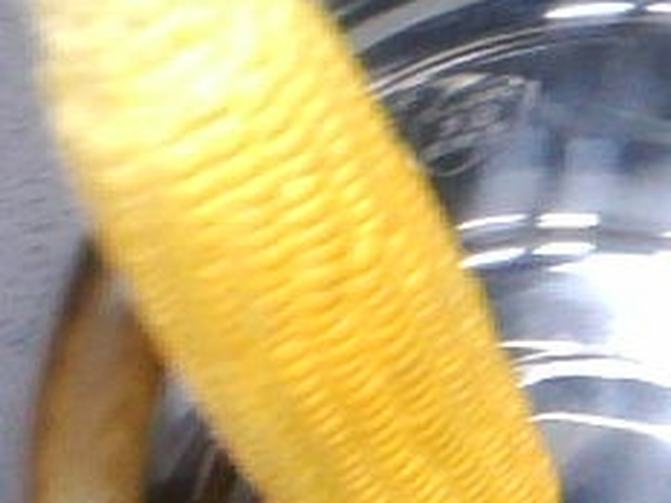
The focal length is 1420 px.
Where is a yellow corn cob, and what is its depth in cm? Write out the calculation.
Pixel: (276, 235)
Opposite edges: (131, 284), (395, 135)
Span in the image = √((395 − 131)² + (284 − 135)²) = 303 px
Real span ≈ 4.1 cm
Distance = focal length × real span ÷ span in the image = 1420 × 4.1 ÷ 303 = 19.2 cm
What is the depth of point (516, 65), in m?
0.291
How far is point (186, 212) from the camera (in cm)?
18.1
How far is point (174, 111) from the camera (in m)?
0.174
